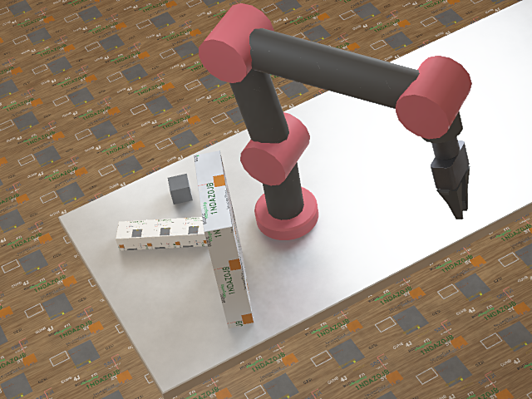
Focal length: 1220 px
Q: Which one's further back, point <440, 75> or the cube @ <179, 189>?
A: cube @ <179, 189>
Q: Which one's further back, point <509, 391> or the box @ <223, 238>?
A: point <509, 391>
Q: Which one's further back, point <471, 258> or point <126, 223>?
A: point <471, 258>
Q: Work out how far point <197, 160> is from the camera's viewpoint. Measure in meters. Leave out the unit.
A: 2.24
Q: For this image, determine the depth of point <248, 76>. Measure in meters. Leave out the unit.
A: 2.19
Q: Looking at this photo, what's the depth of point <166, 242> (meters)? Leave out the unit.
A: 2.47
